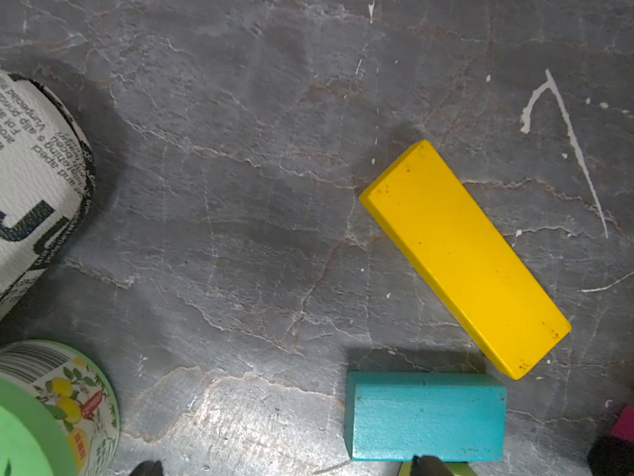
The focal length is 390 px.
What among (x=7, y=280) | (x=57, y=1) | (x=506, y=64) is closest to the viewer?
(x=7, y=280)

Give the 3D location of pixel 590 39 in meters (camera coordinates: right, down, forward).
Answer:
(0.111, -0.076, 0.175)

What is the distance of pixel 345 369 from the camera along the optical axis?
0.161 m

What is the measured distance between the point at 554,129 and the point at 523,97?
1.8cm

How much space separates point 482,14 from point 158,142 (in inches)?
5.45

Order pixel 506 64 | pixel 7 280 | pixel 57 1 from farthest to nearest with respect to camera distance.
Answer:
1. pixel 506 64
2. pixel 57 1
3. pixel 7 280

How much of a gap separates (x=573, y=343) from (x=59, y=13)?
243mm

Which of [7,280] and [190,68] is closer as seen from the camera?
[7,280]

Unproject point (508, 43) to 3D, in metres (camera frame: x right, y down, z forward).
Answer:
(0.077, -0.073, 0.170)

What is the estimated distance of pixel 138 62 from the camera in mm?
150

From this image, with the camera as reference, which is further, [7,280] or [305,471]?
[305,471]

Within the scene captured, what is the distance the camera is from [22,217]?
0.112 metres

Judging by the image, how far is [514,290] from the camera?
156 millimetres

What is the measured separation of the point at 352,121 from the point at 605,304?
0.131 meters

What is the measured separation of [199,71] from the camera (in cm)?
15.3

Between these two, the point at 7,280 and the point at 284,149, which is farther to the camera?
the point at 284,149

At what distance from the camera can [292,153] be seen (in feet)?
0.519

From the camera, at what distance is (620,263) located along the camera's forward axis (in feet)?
0.582

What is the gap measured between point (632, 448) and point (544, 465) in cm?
3.2

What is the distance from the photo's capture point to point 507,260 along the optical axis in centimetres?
15.6

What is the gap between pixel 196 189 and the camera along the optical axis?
153mm

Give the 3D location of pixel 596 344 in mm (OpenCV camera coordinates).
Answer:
(120, 44, 176)

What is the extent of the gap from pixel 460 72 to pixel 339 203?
70 mm
